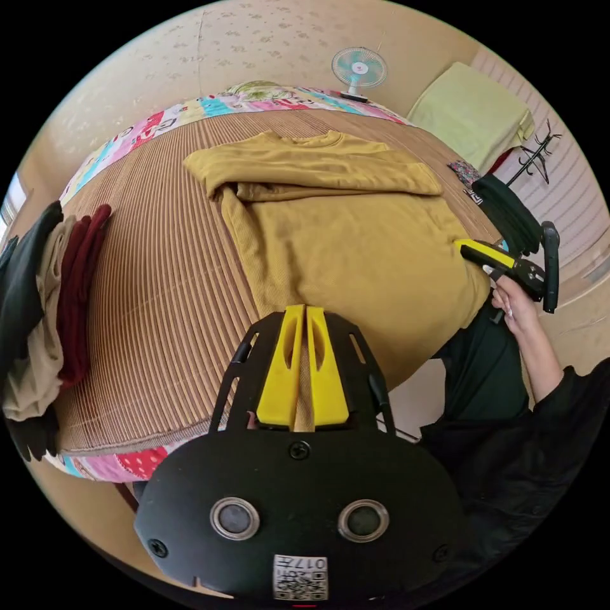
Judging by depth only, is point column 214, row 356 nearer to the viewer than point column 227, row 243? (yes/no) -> yes
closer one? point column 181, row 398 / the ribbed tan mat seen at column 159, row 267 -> point column 181, row 398
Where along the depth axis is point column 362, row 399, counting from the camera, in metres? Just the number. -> 0.067
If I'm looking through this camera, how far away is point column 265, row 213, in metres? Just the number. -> 0.192
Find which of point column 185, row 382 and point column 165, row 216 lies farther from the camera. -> point column 165, row 216
